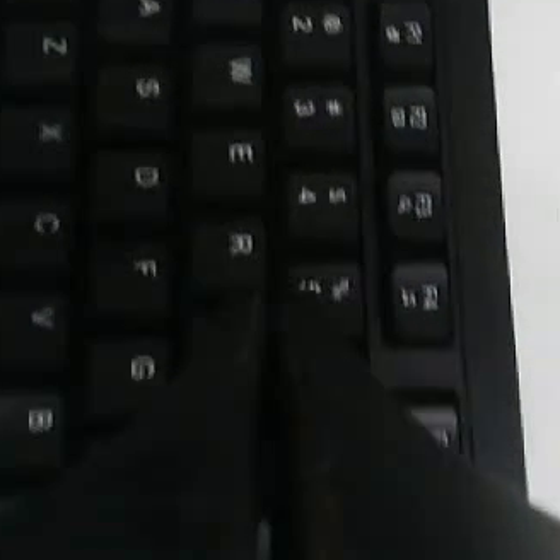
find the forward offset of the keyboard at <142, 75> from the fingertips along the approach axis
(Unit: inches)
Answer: About 2.6 inches.
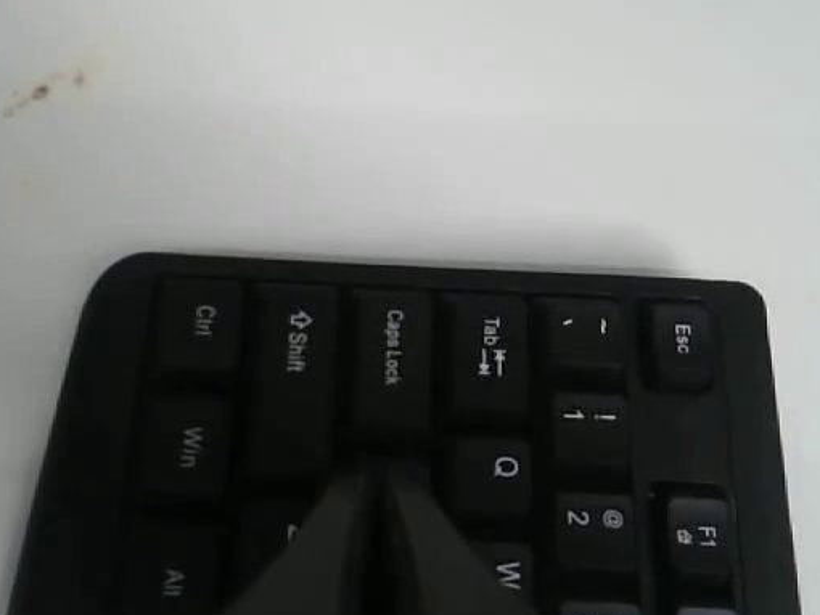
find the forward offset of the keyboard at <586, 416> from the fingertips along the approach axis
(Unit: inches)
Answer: About 1.4 inches.
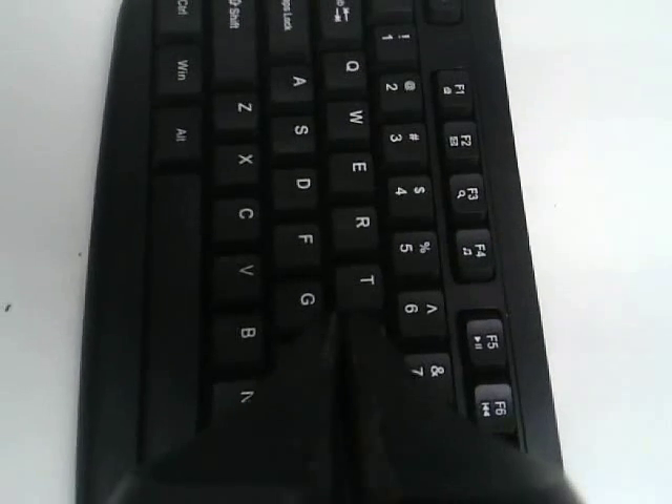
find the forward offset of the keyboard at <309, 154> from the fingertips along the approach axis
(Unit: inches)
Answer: About 2.8 inches.
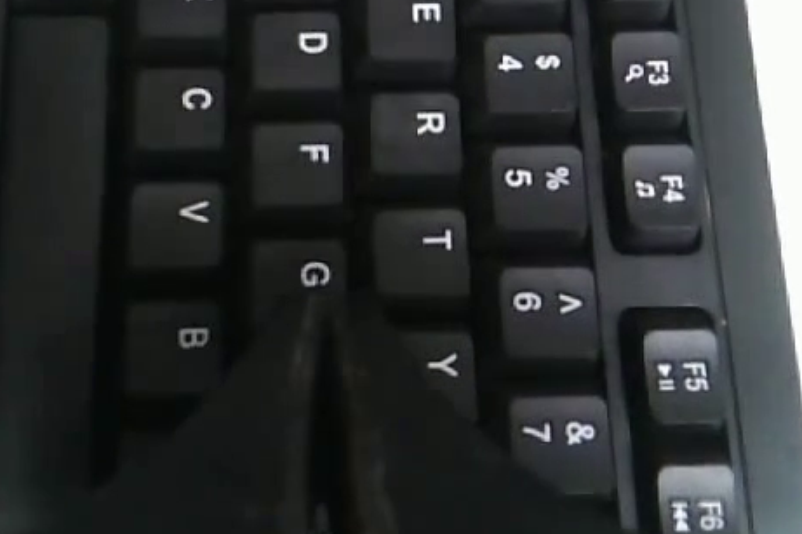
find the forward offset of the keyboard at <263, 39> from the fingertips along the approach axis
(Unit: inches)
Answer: About 1.5 inches.
